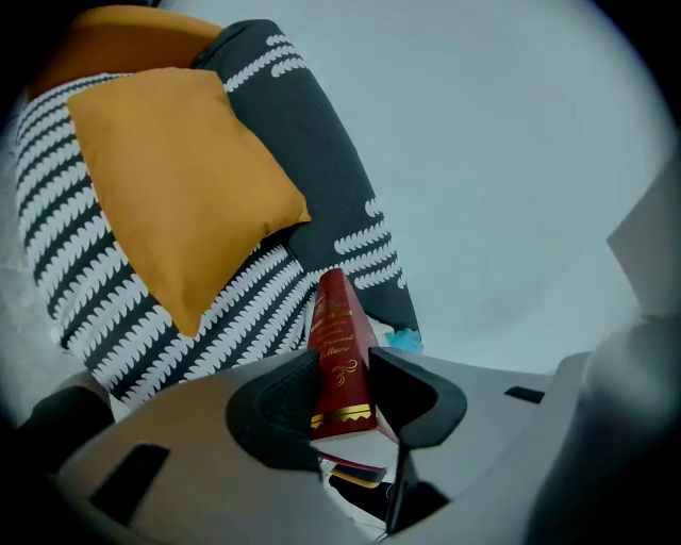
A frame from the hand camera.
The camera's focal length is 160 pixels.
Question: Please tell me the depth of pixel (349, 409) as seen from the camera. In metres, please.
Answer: 0.073

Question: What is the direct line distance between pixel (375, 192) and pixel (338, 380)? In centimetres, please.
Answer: 37.4

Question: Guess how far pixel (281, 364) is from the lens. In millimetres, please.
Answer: 70

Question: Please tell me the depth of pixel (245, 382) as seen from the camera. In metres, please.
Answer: 0.051

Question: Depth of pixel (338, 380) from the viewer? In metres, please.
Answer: 0.087

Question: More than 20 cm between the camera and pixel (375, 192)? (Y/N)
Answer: Y

